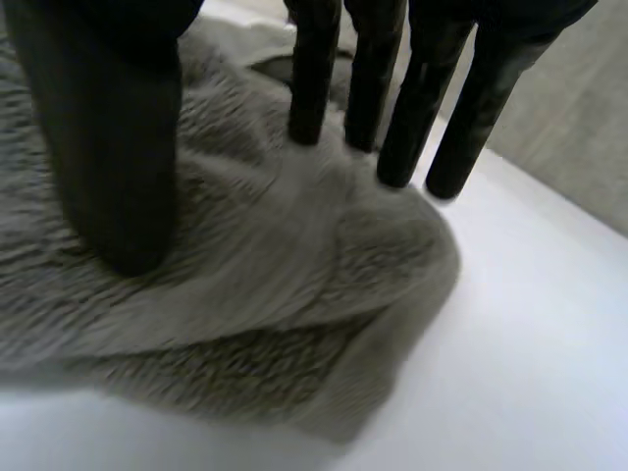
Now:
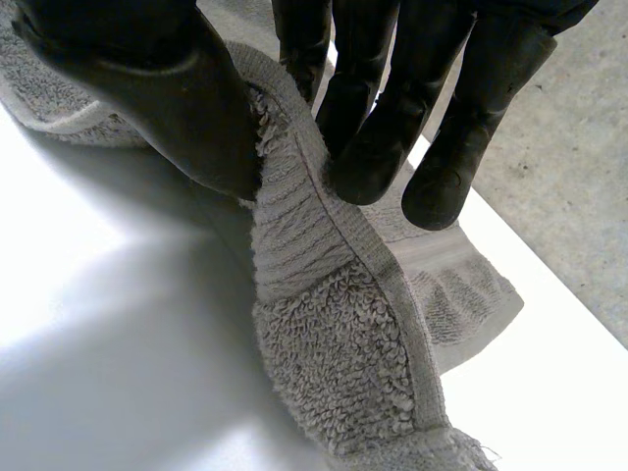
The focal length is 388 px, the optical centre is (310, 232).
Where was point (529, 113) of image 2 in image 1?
out of view
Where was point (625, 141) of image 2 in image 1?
out of view
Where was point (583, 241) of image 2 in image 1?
out of view
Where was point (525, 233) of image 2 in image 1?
out of view
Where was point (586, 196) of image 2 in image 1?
out of view
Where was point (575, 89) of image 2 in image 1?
out of view
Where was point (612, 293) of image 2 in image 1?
out of view
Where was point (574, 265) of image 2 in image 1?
out of view
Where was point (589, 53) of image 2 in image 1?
out of view
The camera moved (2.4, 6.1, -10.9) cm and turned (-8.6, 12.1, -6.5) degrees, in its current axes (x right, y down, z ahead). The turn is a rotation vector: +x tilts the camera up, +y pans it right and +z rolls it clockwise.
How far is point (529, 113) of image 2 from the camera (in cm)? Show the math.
Same point in image 1: out of view, so can't triangulate
Depth by eye ≈ 57.5 cm
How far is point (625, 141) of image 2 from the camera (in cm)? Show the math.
Same point in image 1: out of view, so can't triangulate
Depth by eye ≈ 51.6 cm
